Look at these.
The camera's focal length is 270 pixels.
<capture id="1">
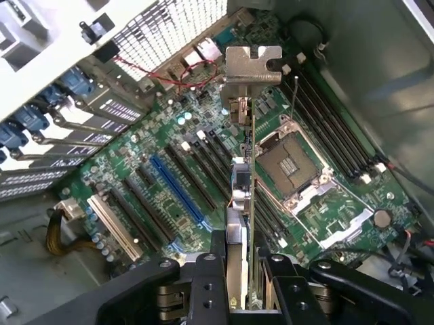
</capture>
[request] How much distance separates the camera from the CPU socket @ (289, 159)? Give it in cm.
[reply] 30.1
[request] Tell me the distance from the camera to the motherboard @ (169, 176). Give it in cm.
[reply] 29.5
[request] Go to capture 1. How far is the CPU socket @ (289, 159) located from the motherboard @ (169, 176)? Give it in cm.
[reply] 13.6
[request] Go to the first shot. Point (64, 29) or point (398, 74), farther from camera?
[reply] point (64, 29)
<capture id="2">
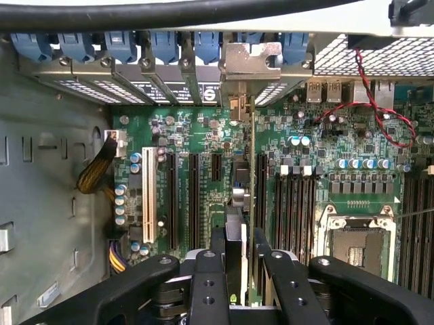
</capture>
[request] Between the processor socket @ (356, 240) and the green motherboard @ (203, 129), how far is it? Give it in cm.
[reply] 18.0
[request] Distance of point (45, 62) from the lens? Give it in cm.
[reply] 13.1
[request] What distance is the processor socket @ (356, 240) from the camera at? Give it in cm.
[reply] 25.4
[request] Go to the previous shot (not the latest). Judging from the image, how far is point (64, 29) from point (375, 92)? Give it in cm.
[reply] 34.4
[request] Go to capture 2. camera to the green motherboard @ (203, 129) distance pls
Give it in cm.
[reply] 24.7
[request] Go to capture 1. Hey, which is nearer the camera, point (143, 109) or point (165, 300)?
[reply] point (165, 300)
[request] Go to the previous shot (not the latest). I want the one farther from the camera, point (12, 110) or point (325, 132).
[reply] point (325, 132)
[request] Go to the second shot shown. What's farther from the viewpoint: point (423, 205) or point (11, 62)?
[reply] point (423, 205)
